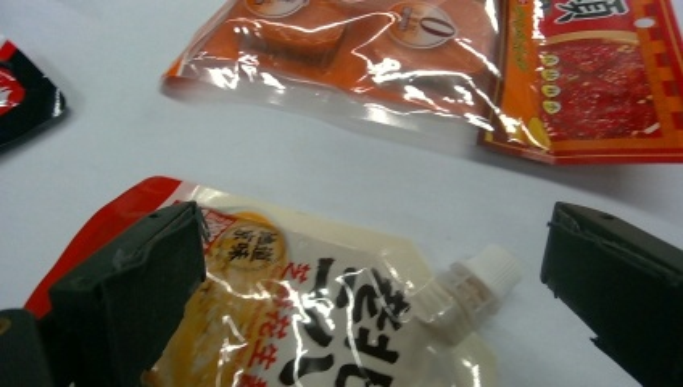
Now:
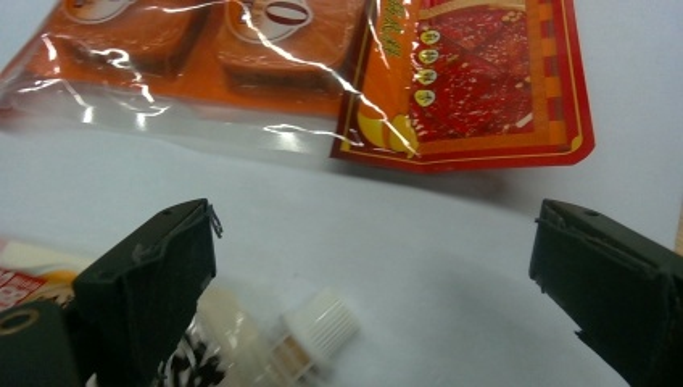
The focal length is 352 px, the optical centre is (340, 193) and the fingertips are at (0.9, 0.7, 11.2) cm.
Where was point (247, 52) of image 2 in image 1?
[403, 54]
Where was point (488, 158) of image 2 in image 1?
[621, 156]
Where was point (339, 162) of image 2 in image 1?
[480, 151]
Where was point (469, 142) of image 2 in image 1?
[600, 143]
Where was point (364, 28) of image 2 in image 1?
[499, 46]
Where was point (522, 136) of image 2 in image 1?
[652, 140]
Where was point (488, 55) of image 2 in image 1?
[608, 77]
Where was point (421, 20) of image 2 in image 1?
[540, 45]
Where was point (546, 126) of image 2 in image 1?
[674, 133]
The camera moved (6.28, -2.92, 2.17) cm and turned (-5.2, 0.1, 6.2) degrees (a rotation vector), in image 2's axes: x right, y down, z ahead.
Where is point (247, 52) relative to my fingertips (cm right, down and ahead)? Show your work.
Same point in image 1: (403, 54)
Lens distortion: small
With the camera's turn undone = (403, 54) rotated by (5.2, -0.1, -6.2) degrees = (387, 9)
Parallax in x = 387 - 247 = 140 px
Pixels from centre = 387 - 340 = 47 px
Depth = (focal length × move right - pixels from centre × move ahead) / parallax = (352 × 6.28 - 47 × 2.17) / 140 = (2210.56 - 101.99) / 140 = 2108.57 / 140 = 15.1 cm
Right of the camera = (x - centre x) × depth / focal length = (247 - 340) × 15.1 / 352 = -4.0 cm
Down from the camera = (y - centre y) × depth / focal length = (52 - 193) × 15.1 / 352 = -6.0 cm
From the fingertips = (right, down, depth) - fingertips = (-4.0, -6.0, 15.1) - (0.9, 0.7, 11.2) = (-4.9, -6.7, 3.9) cm
If I closed now, would that point be between the fingertips? no
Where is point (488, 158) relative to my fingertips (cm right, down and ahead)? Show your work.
Same point in image 1: (621, 156)
Lens distortion: small
With the camera's turn undone = (621, 156) rotated by (5.2, -0.1, -6.2) degrees = (618, 93)
Parallax in x = 618 - 488 = 130 px
Pixels from centre = 618 - 340 = 278 px
Depth = (focal length × move right - pixels from centre × move ahead) / parallax = (352 × 6.28 - 278 × 2.17) / 130 = (2210.56 - 603.26) / 130 = 1607.3 / 130 = 12.4 cm
Right of the camera = (x - centre x) × depth / focal length = (488 - 340) × 12.4 / 352 = 5.2 cm
Down from the camera = (y - centre y) × depth / focal length = (158 - 193) × 12.4 / 352 = -1.2 cm
From the fingertips = (right, down, depth) - fingertips = (5.2, -1.2, 12.4) - (0.9, 0.7, 11.2) = (4.3, -1.9, 1.2) cm
If I closed now, would that point be between the fingertips? no
